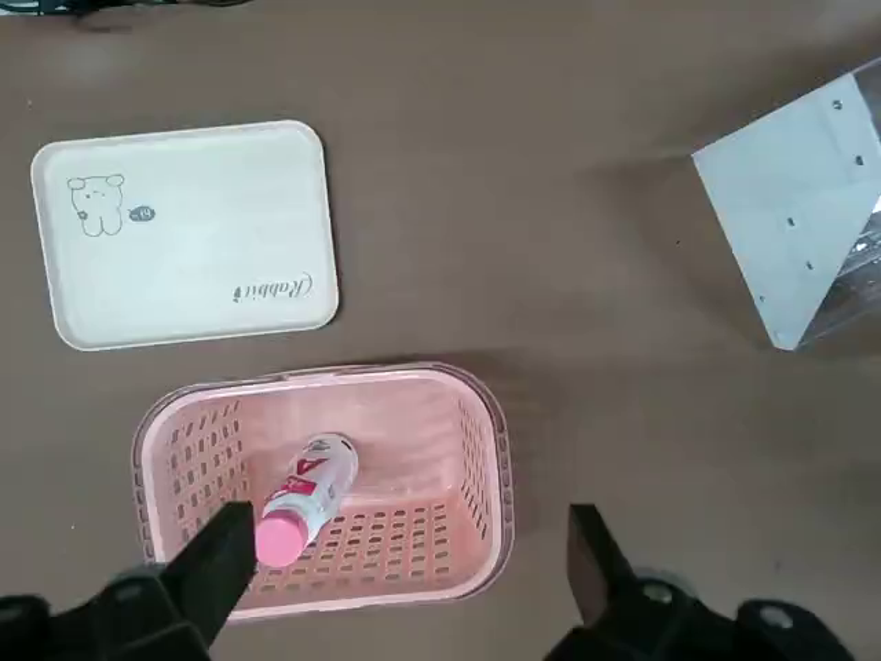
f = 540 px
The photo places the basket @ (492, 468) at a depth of 43 cm.
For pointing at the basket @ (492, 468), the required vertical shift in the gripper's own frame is down.
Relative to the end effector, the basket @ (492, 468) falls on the right.
